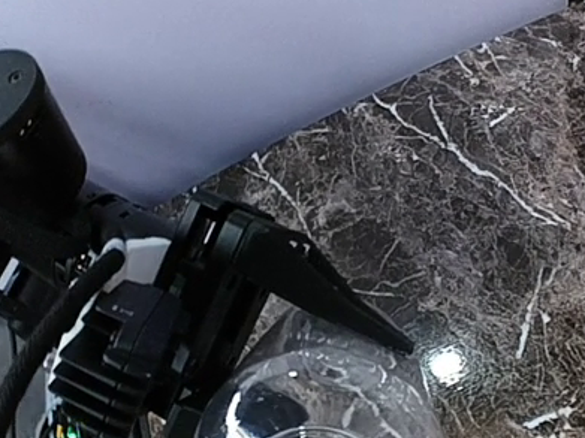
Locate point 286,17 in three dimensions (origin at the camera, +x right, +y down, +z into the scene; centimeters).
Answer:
(-0.7, -23.3, 56.1)

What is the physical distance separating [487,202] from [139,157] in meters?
0.411

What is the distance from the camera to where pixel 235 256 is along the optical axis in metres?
0.190

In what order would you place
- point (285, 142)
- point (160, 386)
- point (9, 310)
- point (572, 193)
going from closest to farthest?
1. point (160, 386)
2. point (9, 310)
3. point (572, 193)
4. point (285, 142)

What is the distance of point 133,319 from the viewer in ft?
0.423

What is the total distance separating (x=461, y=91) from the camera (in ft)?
1.827

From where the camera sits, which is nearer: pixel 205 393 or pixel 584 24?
pixel 205 393

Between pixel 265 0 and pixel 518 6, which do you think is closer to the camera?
pixel 265 0

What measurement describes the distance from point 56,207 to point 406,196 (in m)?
0.360

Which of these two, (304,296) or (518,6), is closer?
(304,296)

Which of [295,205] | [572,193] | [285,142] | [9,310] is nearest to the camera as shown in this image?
[9,310]

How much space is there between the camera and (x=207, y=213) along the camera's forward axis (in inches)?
7.80

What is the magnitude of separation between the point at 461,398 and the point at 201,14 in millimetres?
459

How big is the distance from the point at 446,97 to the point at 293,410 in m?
0.506

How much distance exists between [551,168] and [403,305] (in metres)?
0.201

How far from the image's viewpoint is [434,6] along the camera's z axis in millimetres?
601

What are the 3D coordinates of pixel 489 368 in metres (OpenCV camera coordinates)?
(0.152, 0.113, 0.362)

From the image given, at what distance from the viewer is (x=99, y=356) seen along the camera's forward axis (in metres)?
0.122

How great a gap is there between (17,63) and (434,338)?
34.9cm

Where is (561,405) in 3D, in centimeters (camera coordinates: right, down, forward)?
(19.8, 13.4, 32.2)

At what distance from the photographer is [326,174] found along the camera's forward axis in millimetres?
550

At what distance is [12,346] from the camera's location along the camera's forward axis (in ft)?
1.869

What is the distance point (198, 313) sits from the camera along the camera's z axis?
0.633 ft
